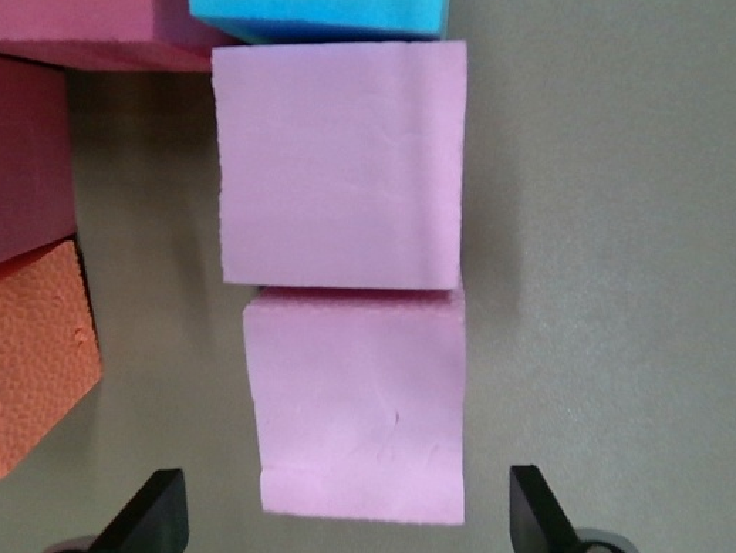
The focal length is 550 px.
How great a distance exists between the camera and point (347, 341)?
147 millimetres

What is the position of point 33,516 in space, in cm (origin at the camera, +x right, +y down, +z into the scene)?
(-14.9, 10.7, 24.9)

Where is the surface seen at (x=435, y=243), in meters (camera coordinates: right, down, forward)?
(0.017, -0.008, 0.137)

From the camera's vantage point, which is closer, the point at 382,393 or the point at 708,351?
the point at 382,393

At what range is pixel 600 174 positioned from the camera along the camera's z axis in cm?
18.4

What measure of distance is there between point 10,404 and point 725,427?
9.76 inches

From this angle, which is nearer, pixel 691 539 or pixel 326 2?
pixel 326 2

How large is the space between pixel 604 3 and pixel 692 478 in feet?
0.574

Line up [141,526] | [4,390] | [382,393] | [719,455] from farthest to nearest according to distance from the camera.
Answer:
[719,455]
[4,390]
[382,393]
[141,526]

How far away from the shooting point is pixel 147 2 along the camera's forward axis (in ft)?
0.433

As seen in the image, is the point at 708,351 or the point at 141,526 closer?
the point at 141,526

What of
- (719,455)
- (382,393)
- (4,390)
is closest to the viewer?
(382,393)

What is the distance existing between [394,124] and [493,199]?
71mm

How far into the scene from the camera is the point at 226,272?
14.5 centimetres

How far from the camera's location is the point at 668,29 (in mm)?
171

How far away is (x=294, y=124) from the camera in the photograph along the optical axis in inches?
5.27

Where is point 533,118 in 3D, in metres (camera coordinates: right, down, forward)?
(0.056, -0.053, 0.182)

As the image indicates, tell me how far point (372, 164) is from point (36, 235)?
12.4 centimetres

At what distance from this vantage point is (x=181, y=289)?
0.700 feet

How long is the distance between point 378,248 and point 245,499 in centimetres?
14.9

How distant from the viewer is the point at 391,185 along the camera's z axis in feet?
0.441

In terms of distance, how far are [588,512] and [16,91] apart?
0.823 feet

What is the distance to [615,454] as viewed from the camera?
20.7cm
